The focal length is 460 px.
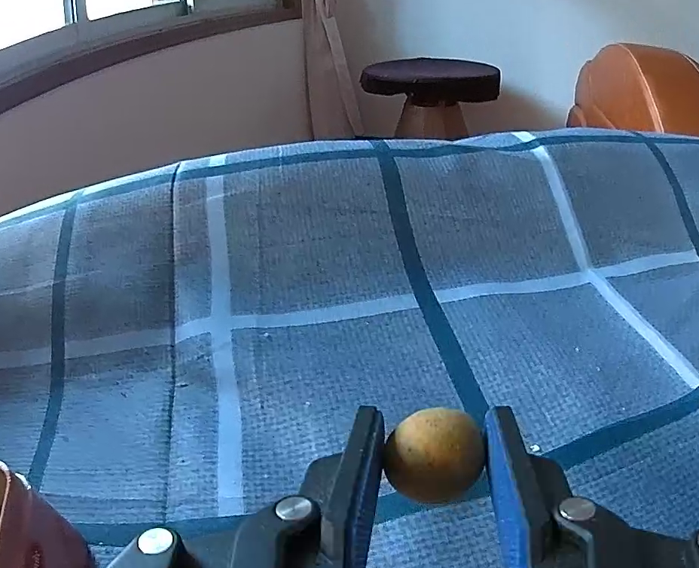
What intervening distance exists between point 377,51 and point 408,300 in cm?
241.9

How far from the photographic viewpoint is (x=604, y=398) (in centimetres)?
17.5

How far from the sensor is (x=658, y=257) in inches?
10.02

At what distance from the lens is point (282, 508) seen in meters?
0.080

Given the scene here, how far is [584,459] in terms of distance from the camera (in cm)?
15.5

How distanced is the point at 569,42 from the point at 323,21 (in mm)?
1235

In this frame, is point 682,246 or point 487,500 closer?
point 487,500

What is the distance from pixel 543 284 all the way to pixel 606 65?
1455mm

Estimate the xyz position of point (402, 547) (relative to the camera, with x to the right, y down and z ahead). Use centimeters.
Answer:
(1.5, 8.9, 13.9)

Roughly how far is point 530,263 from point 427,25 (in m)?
2.322

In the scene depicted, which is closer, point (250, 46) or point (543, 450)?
point (543, 450)

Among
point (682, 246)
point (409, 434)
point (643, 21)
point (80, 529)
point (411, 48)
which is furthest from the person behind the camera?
point (411, 48)

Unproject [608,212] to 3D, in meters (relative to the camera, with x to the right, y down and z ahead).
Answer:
(0.167, -0.048, 0.266)

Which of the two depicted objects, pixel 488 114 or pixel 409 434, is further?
pixel 488 114

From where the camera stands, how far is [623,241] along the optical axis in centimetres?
26.0

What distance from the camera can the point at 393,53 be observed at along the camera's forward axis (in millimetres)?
2278

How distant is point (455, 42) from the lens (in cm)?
213.6

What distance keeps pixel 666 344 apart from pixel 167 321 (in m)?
0.259

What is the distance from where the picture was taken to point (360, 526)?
8.1 cm

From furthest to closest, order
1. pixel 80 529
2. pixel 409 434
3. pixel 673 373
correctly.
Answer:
pixel 673 373, pixel 80 529, pixel 409 434

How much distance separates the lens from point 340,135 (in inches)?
94.28

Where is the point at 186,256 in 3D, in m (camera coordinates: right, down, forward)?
(-0.093, -0.016, 0.252)

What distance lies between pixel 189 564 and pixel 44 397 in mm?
195
